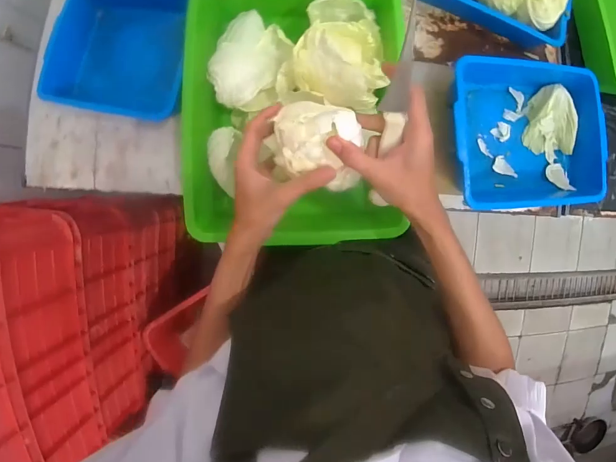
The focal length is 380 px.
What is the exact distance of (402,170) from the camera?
14.60 inches

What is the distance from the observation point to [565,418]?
1593mm

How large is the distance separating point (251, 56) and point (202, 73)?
7.8 centimetres

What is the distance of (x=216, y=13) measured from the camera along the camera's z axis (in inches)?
19.45

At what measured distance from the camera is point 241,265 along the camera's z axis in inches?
16.98

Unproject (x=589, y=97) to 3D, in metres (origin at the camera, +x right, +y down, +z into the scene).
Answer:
(0.508, -0.232, 0.523)

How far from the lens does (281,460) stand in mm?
203

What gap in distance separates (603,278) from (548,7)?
171.2cm

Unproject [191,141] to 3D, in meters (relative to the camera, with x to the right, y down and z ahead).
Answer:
(-0.164, -0.124, 0.511)

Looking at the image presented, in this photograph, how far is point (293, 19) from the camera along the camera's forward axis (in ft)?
1.90

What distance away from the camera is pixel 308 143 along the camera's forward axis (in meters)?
0.39

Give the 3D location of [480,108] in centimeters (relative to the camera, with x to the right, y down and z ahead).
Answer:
(30.4, -21.3, 60.3)

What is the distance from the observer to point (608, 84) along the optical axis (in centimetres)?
51.7

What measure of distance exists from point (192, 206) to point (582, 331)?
6.524 feet

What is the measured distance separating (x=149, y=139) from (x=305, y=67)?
0.32 m

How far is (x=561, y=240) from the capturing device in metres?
1.55

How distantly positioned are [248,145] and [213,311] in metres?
0.20
